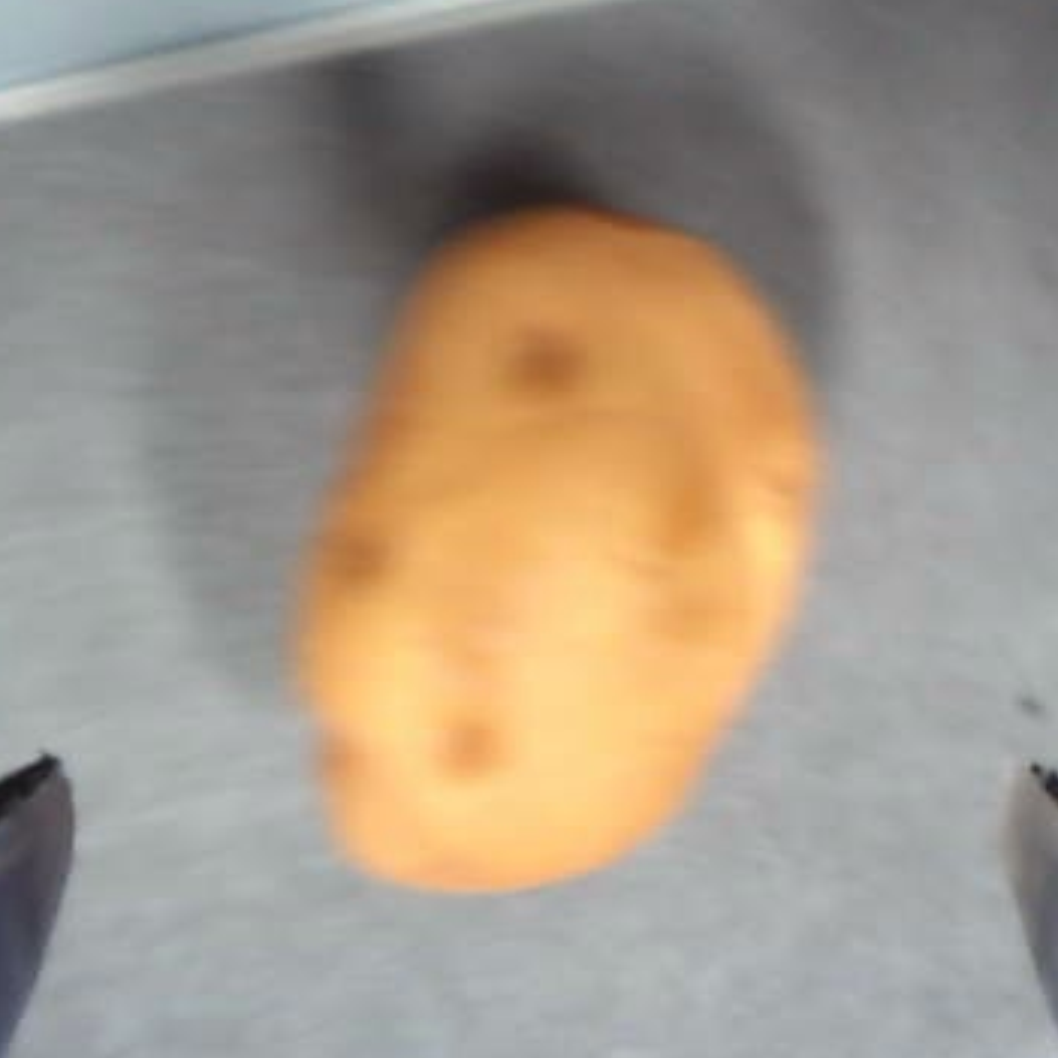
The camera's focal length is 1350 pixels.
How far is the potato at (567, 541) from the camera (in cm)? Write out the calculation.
True span ≈ 9.8 cm
Edge pixels: (431, 888), (687, 237)
Span in pixels = √((687 − 431)² + (888 − 237)²) = 700 px
Distance = focal length × true span / span in pixels = 1350 × 9.8 / 700 = 18.9 cm
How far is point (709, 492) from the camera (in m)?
0.175
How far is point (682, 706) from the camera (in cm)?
18.6
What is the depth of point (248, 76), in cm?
20.1
